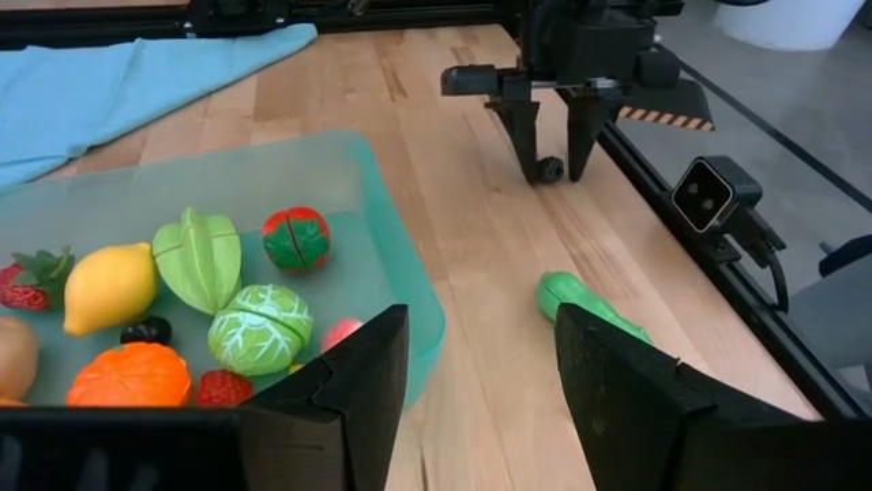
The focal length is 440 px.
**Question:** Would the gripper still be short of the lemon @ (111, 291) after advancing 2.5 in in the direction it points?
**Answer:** Yep.

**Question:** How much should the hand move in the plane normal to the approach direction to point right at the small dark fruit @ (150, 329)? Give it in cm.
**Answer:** 17.4 left, 7.1 down

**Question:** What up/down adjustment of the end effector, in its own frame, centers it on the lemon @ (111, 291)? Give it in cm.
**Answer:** 5.2 down

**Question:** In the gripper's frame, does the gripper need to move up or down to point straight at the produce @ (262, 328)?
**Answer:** down

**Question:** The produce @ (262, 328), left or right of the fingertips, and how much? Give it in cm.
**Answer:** 10.2 left

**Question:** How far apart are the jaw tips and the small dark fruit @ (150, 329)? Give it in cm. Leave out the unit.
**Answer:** 22.3

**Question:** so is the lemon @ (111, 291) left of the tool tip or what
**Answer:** Yep.

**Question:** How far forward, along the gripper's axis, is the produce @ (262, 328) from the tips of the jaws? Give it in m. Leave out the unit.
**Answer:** 0.103

